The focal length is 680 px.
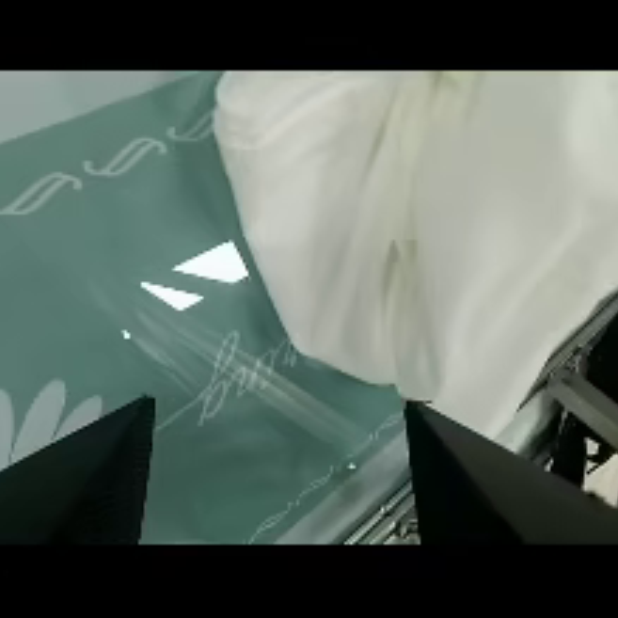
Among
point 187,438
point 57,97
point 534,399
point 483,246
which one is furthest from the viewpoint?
point 534,399

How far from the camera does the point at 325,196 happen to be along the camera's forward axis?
316 mm

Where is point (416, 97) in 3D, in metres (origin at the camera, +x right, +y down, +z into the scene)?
(0.053, -0.105, 0.339)

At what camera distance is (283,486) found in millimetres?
376

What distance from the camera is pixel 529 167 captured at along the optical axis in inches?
17.25

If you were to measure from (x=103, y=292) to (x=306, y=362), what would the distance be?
0.431ft

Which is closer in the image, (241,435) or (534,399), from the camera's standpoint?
(241,435)

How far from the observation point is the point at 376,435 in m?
0.433

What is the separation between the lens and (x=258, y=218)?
0.290 metres

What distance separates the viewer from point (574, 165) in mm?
480

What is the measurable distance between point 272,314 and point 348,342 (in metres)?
0.063

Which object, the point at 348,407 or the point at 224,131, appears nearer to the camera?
the point at 224,131

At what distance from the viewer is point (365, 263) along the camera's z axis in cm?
35.5

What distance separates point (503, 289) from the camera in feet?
1.506

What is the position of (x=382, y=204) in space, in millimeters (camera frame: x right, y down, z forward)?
(37, -53, 348)

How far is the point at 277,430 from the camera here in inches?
13.90

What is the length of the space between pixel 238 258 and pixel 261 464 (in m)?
0.121

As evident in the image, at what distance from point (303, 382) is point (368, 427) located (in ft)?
0.279

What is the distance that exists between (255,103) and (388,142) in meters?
0.090

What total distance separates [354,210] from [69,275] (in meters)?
0.150

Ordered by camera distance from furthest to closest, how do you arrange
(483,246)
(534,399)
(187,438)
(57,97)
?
(534,399) → (483,246) → (187,438) → (57,97)

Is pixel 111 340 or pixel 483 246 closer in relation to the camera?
pixel 111 340

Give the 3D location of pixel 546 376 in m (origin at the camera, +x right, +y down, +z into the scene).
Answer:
(0.202, 0.058, 0.584)
